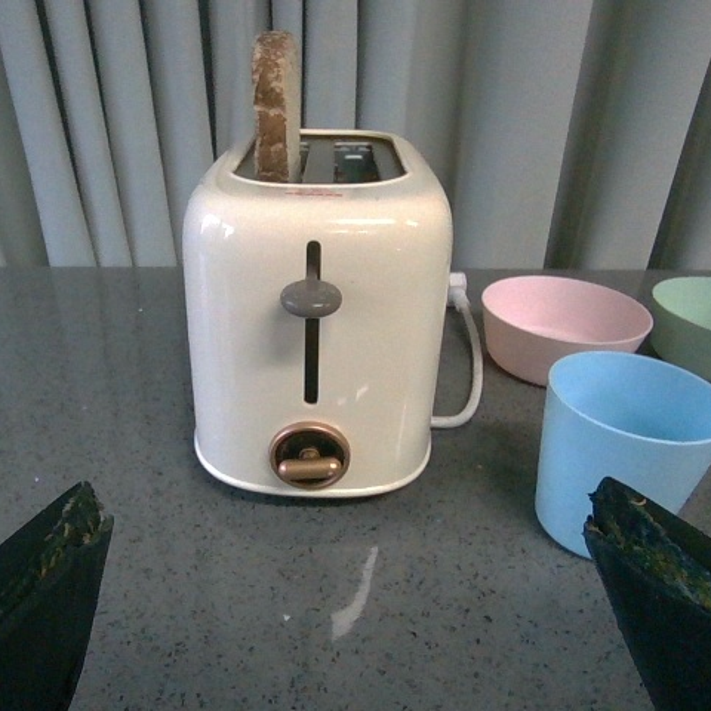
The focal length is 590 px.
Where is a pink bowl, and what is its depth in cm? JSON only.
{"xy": [541, 319], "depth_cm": 48.5}
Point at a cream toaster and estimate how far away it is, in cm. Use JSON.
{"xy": [317, 274], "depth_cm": 24.5}
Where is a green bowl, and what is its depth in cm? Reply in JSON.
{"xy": [695, 307], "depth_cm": 48.1}
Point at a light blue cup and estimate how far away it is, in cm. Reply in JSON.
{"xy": [630, 418], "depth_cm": 29.7}
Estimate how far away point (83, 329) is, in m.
0.501
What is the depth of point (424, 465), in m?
0.316
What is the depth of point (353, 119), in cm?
55.0
